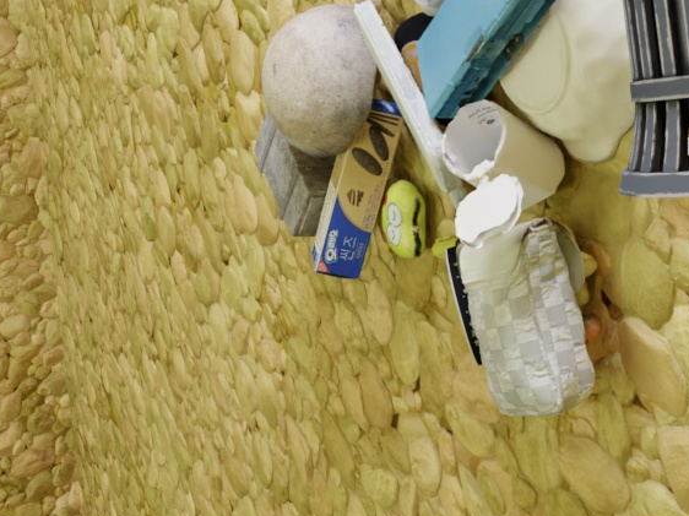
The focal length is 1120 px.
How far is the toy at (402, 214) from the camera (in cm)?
130.4
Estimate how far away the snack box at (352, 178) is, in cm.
130.0
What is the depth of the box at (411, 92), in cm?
115.5
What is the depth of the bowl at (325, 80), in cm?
126.7
